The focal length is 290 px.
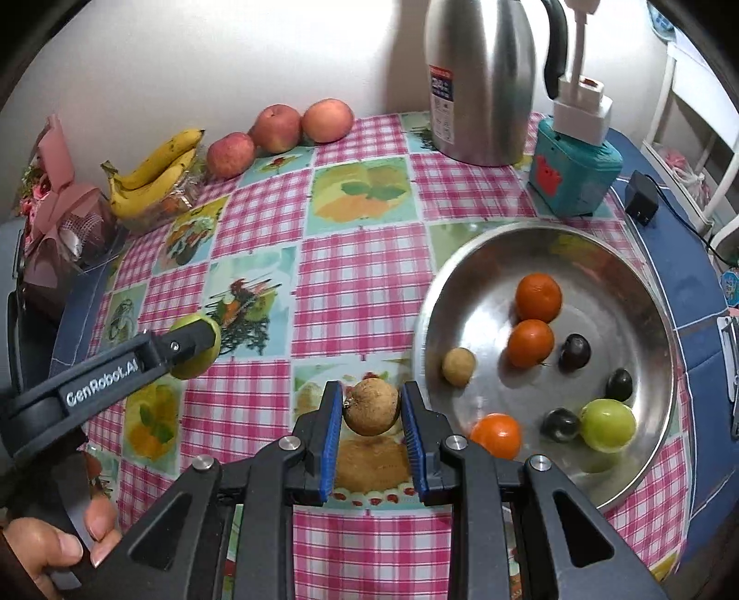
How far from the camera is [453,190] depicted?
0.888ft

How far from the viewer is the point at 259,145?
14.03 inches

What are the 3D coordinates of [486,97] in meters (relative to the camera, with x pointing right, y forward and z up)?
(0.120, 0.206, 0.225)

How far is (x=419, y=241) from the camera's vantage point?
0.825 ft

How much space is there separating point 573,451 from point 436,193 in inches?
10.76

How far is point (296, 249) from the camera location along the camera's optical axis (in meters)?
0.276

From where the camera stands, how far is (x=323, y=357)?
0.225 meters

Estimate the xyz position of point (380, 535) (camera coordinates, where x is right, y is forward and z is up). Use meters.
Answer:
(0.009, 0.160, -0.157)

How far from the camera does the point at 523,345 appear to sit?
169mm

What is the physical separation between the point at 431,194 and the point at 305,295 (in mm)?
166

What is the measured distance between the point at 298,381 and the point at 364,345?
0.061m

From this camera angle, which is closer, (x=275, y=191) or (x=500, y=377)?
(x=500, y=377)

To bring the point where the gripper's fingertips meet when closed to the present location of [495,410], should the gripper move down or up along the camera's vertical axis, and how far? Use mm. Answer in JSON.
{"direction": "down", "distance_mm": 31}

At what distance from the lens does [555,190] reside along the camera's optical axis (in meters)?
0.217

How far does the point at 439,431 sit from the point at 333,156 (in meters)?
0.361

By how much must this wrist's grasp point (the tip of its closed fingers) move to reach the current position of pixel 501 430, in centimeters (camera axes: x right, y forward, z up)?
(8.1, 2.1, -3.3)

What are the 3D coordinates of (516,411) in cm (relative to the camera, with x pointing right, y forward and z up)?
(10.9, 18.0, -6.9)

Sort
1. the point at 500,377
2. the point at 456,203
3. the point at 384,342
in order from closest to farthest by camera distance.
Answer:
the point at 500,377 → the point at 384,342 → the point at 456,203

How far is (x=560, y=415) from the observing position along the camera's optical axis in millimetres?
153

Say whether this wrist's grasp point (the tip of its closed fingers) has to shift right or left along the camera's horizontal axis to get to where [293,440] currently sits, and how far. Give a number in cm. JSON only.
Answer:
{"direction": "left", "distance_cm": 2.3}

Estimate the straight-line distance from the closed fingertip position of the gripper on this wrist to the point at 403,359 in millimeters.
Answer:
87

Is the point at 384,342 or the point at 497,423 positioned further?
the point at 384,342

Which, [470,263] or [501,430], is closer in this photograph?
[501,430]

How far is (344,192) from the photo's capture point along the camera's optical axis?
0.294 m

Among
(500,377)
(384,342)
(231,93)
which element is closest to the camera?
(500,377)

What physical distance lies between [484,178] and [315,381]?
0.905 feet

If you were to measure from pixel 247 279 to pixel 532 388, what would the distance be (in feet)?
0.925
